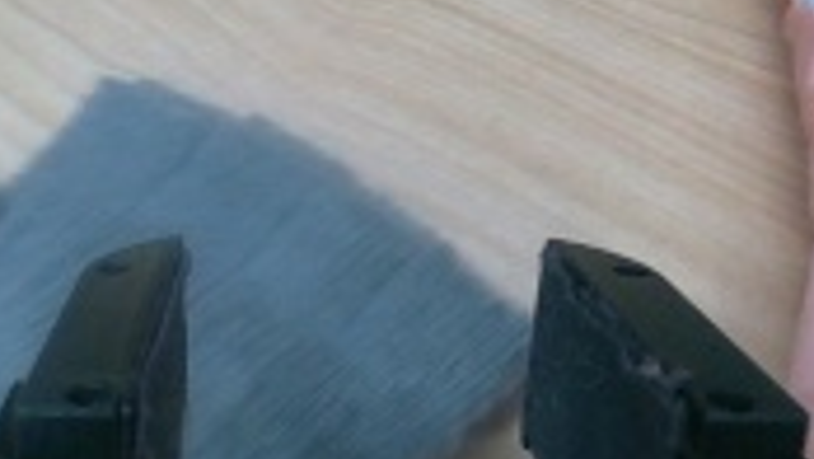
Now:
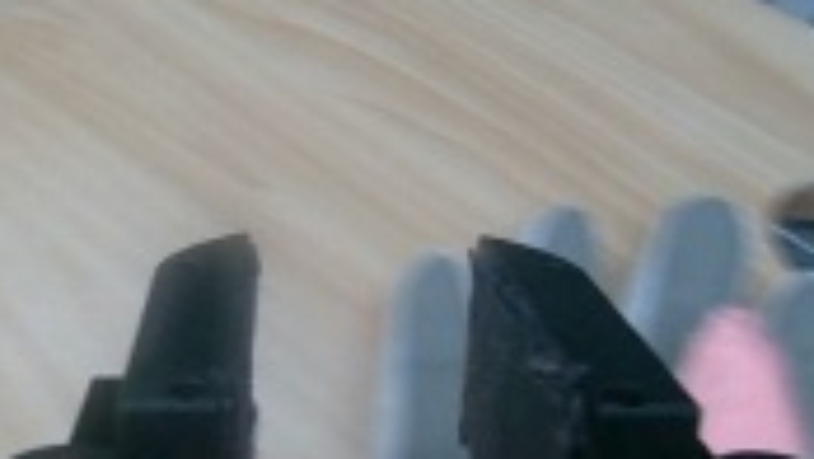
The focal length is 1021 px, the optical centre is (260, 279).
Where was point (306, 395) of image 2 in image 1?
out of view
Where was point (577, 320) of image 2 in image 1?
on the gripper
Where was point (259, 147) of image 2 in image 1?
out of view
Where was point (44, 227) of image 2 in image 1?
out of view
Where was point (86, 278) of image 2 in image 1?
out of view
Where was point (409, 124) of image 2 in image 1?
out of view
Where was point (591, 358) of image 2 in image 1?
on the gripper
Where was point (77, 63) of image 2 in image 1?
out of view
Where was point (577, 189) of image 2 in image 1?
out of view
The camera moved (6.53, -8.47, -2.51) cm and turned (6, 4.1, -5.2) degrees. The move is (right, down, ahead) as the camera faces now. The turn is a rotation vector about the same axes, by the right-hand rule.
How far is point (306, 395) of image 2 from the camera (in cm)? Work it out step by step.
Match in image 1: out of view, so can't triangulate
Depth by eye ≈ 26.2 cm
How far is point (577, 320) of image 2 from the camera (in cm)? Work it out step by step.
Match in image 1: it moves with the camera, so can't triangulate
Depth by eye ≈ 8.8 cm
